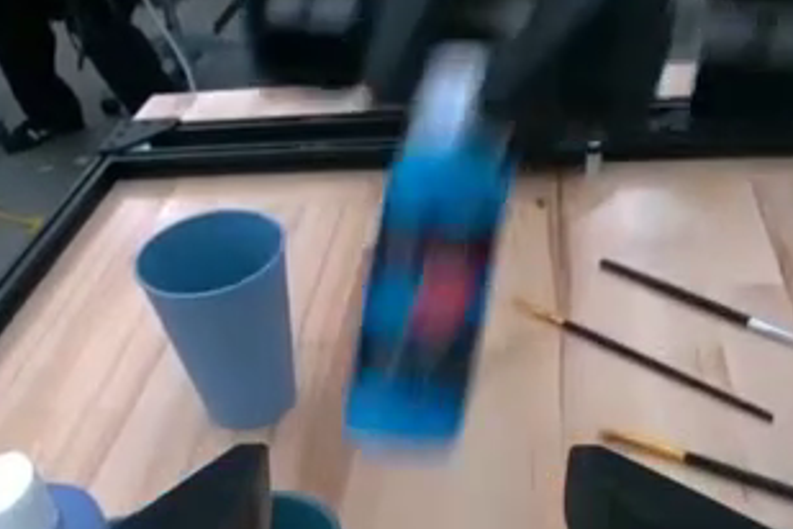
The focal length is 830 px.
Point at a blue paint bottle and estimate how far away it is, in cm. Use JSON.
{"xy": [452, 168], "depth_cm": 20.4}
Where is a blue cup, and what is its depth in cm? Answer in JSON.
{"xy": [214, 260], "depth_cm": 47.1}
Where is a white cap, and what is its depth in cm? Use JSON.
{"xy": [1, 514], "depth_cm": 23.8}
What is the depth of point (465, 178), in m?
0.205
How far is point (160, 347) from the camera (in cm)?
55.5
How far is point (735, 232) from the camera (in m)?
0.566
